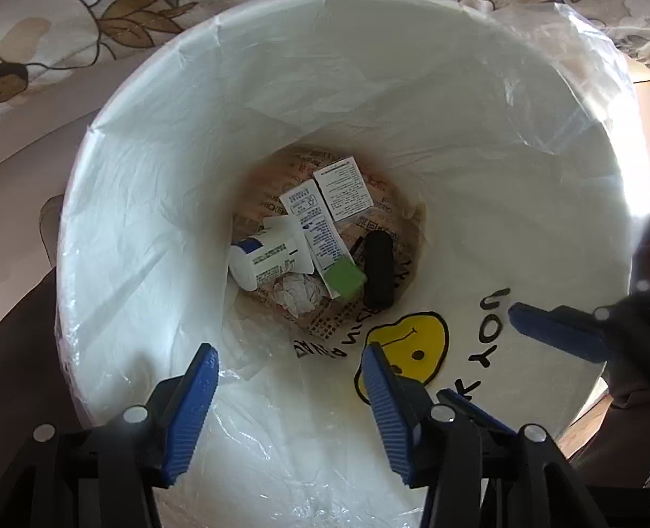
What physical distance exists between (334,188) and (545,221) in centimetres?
20.5

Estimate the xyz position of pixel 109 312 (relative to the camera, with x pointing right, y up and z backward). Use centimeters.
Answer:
(-7.6, -1.7, -9.7)

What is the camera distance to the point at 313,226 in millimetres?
322

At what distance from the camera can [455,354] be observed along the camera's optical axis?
0.793 feet

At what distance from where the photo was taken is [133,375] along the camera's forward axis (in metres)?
0.110

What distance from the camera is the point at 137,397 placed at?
108 mm

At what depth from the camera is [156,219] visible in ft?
0.423

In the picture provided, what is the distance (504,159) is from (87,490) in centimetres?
23.7

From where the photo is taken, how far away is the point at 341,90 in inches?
4.97

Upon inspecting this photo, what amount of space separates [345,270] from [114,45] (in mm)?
285

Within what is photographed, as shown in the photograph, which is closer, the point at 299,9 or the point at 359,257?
the point at 299,9

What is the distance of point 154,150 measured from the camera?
10.0 centimetres

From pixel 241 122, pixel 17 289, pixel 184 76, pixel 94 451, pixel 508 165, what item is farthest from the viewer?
pixel 17 289

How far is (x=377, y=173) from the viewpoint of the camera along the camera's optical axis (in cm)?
33.7

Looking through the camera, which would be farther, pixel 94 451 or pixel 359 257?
pixel 359 257

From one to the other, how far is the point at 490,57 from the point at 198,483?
0.204m

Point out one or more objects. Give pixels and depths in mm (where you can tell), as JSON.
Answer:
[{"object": "white bottle", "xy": [263, 260], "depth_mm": 305}, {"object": "black cylinder", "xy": [379, 268], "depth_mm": 355}, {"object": "green cube", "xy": [346, 279], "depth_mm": 331}, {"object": "plastic liner", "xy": [574, 54]}, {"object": "white bin", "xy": [161, 172], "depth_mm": 116}]

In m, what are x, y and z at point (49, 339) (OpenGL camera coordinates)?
(-0.177, -0.049, -0.153)
